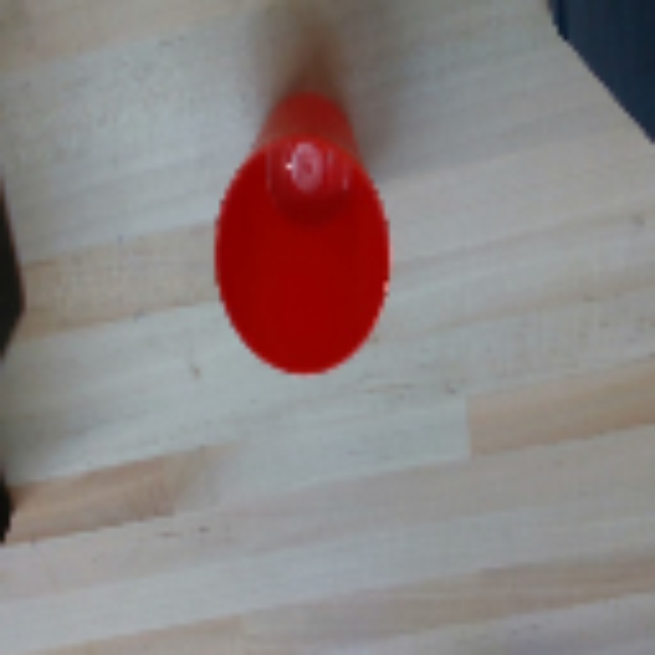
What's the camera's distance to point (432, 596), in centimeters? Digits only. 43.8
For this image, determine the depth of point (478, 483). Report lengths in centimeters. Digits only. 40.7
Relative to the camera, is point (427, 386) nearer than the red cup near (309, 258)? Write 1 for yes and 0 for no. 0
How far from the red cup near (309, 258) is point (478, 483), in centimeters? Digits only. 17.1
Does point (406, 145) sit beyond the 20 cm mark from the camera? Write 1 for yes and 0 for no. 1
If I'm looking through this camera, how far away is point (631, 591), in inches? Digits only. 17.3
